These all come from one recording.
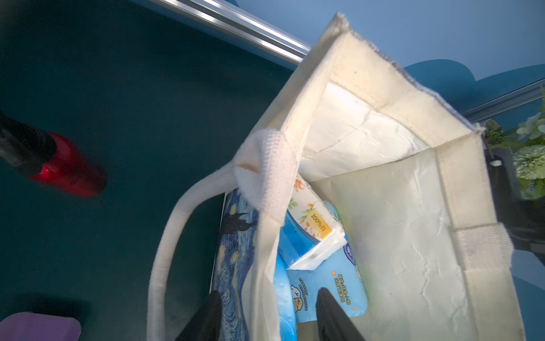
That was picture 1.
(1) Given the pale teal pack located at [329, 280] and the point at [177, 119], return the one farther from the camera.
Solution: point at [177, 119]
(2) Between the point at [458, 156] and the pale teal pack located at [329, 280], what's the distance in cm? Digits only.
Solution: 17.7
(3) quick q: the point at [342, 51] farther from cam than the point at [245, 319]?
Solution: Yes
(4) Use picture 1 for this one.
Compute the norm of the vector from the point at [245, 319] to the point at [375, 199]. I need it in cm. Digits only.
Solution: 21.9
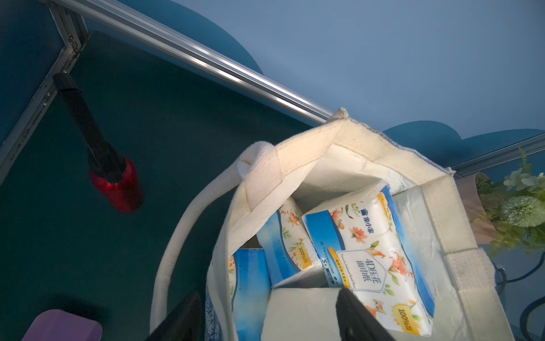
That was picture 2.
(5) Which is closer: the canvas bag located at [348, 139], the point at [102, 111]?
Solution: canvas bag located at [348, 139]
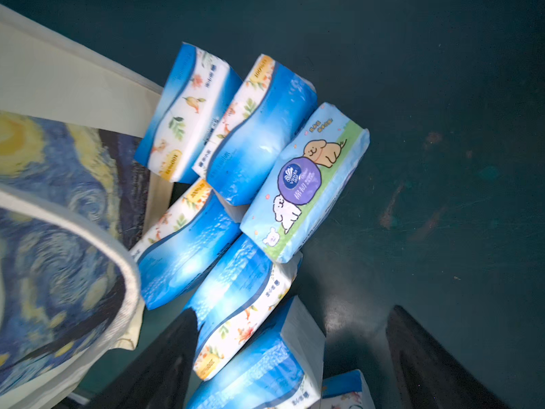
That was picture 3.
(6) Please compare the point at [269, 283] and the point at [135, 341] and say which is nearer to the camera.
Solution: point at [269, 283]
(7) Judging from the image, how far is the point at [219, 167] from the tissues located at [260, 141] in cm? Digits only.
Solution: 4.9
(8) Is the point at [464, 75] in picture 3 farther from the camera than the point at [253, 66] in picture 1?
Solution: No
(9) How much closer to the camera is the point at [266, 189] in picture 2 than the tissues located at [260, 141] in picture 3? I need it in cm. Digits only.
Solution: 8.9
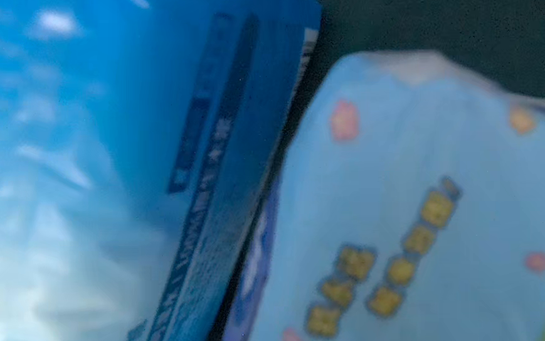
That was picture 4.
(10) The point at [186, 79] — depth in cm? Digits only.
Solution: 7.8
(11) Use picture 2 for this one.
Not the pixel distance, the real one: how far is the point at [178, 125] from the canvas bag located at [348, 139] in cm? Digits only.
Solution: 33.3
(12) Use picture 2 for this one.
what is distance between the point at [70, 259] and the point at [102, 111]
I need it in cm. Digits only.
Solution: 22.7
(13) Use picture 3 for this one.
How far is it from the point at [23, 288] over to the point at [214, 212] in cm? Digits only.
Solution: 14.5
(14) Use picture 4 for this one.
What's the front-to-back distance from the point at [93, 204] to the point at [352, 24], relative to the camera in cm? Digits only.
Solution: 6.1
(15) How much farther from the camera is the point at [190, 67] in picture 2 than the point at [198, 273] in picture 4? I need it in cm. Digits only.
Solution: 30.2
